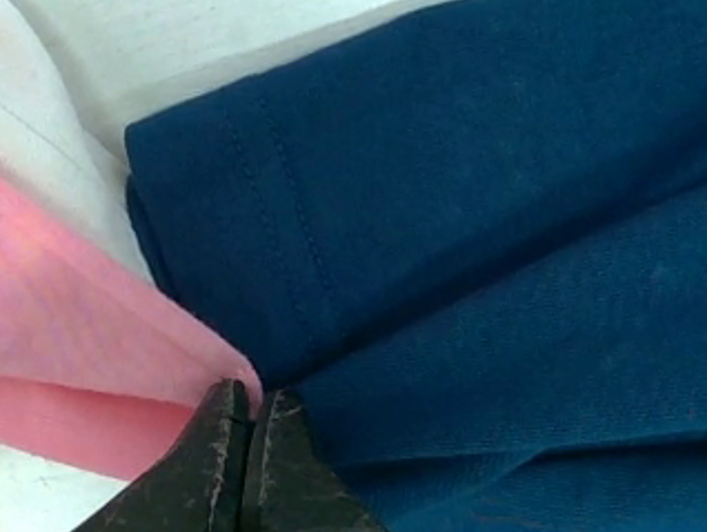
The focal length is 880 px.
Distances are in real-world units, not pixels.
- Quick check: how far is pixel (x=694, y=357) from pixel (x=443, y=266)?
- 0.046 metres
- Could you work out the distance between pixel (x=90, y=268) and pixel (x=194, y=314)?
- 0.023 metres
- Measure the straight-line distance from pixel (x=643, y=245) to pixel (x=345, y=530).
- 0.088 metres
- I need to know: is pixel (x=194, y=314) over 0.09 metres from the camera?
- Yes
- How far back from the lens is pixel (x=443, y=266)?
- 0.160 metres
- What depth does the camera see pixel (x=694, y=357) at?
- 0.155 metres
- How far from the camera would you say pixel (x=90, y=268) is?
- 0.151 metres
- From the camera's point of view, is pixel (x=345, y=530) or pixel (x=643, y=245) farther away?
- Pixel (x=643, y=245)
